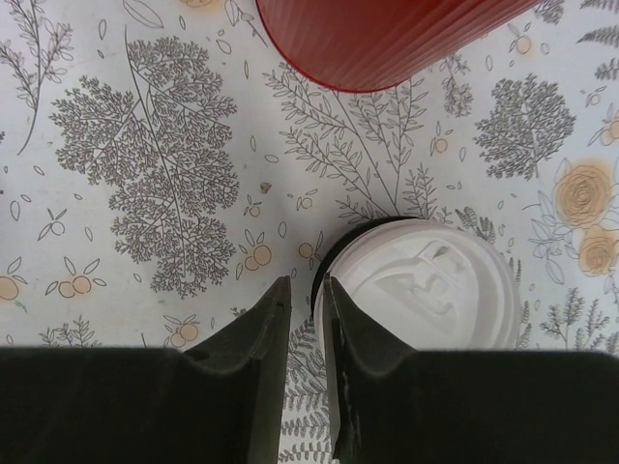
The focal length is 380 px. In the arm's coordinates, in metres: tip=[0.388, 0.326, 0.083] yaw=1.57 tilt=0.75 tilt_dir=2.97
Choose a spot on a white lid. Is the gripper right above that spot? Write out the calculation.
White lid: pixel (424, 277)
Spot straight below the gripper: (289, 254)
Gap right in the image ≈ 0.061 m
Gap up in the image ≈ -0.005 m
Image right, in the arm's axes = (cos(yaw), sin(yaw)) = (cos(1.57), sin(1.57)) = (0.001, 1.000)
Image up, in the arm's axes = (-sin(yaw), cos(yaw)) = (-1.000, 0.001)
Move = gap right × image right + gap up × image up = 0.061 × (0.001, 1.000) + (-0.005) × (-1.000, 0.001) = (0.005, 0.061) m
New position = tip + move = (0.388, 0.326) + (0.005, 0.061) = (0.393, 0.387) m
Length of the move = √(0.005² + 0.061²) = 0.061 m
Lined up (within 0.02 m)? 0.061 ≥ 0.02, so no
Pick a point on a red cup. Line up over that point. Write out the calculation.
Red cup: pixel (353, 45)
Spot straight below the gripper: (289, 254)
Gap right in the image ≈ 0.017 m
Gap up in the image ≈ 0.090 m
Image right, in the arm's axes = (cos(yaw), sin(yaw)) = (cos(1.57), sin(1.57)) = (0.001, 1.000)
Image up, in the arm's axes = (-sin(yaw), cos(yaw)) = (-1.000, 0.001)
Move = gap right × image right + gap up × image up = 0.017 × (0.001, 1.000) + 0.090 × (-1.000, 0.001) = (-0.090, 0.017) m
New position = tip + move = (0.388, 0.326) + (-0.090, 0.017) = (0.298, 0.343) m
Length of the move = √((-0.090)² + 0.017²) = 0.092 m
Lined up already (within 0.02 m)? 0.092 ≥ 0.02, so no
